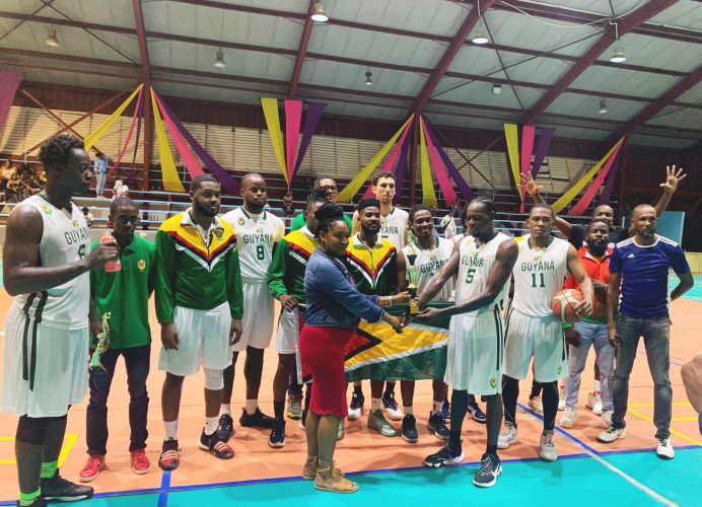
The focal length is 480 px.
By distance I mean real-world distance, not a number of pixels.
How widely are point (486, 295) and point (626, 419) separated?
274cm

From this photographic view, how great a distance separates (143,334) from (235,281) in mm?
800

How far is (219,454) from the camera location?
390 centimetres

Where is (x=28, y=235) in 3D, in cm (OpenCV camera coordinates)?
(-175, -10, 261)

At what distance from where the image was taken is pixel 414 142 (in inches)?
761

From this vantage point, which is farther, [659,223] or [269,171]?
[659,223]

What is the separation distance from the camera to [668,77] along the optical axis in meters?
18.5

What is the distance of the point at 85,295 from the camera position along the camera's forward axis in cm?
296

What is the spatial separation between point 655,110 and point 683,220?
5704 mm

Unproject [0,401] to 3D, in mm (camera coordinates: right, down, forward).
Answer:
(-2136, 900, 2928)

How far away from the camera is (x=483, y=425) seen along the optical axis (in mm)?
4816

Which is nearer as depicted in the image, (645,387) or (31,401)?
(31,401)

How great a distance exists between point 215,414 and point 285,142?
1514 cm

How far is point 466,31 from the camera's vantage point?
1540cm

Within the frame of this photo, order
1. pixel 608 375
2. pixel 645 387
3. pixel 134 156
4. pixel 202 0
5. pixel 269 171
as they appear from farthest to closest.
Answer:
pixel 269 171 → pixel 134 156 → pixel 202 0 → pixel 645 387 → pixel 608 375

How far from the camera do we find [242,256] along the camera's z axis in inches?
175

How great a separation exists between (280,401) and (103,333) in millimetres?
1609

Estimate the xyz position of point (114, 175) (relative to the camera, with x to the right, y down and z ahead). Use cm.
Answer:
(-885, -290, 1795)

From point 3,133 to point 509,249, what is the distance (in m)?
19.3

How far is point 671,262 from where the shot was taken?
4.26m

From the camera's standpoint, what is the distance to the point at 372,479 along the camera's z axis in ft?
12.0

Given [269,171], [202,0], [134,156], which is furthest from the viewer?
[269,171]
